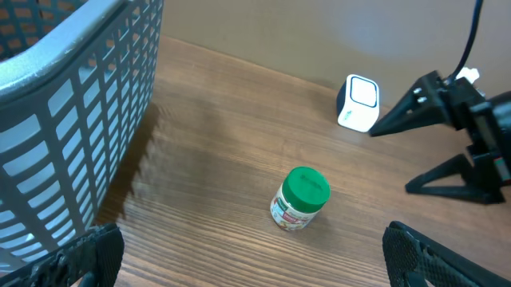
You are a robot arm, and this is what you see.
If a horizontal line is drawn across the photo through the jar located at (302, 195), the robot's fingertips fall below it.
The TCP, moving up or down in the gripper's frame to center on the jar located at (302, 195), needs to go 148 mm down.
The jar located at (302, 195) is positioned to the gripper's right.
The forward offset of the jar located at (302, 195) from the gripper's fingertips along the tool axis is 217 mm.
